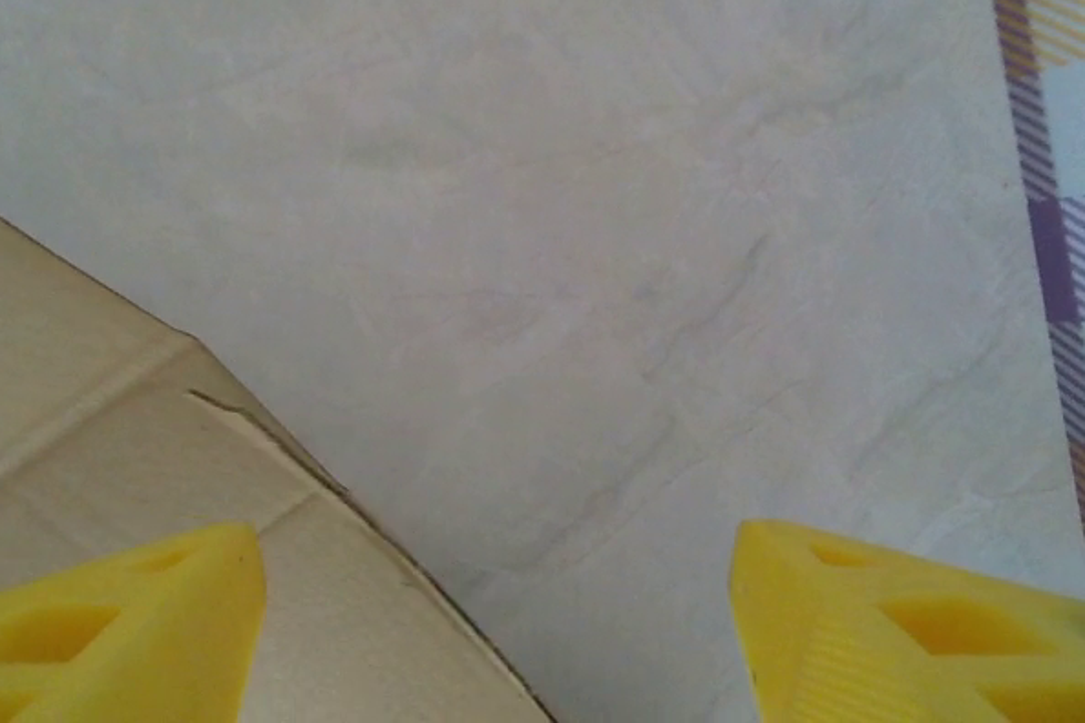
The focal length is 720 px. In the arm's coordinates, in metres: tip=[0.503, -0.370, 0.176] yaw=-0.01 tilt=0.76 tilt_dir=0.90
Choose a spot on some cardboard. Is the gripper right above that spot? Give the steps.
Cardboard: at (84, 431)
Where the gripper would land: (254, 455)
Gap right in the image ≈ -0.046 m
Gap up in the image ≈ 0.010 m
Image right, in the arm's axes = (cos(yaw), sin(yaw)) = (cos(-0.01), sin(-0.01)) = (1.000, -0.010)
Image up, in the arm's axes = (-sin(yaw), cos(yaw)) = (0.010, 1.000)
Move = gap right × image right + gap up × image up = -0.046 × (1.000, -0.010) + 0.010 × (0.010, 1.000) = (-0.046, 0.010) m
Goal = tip + move = (0.503, -0.370) + (-0.046, 0.010) = (0.457, -0.360) m
Distance to move = √((-0.046)² + 0.010²) = 0.047 m
Lined up (within 0.02 m)? 0.047 ≥ 0.02, so no
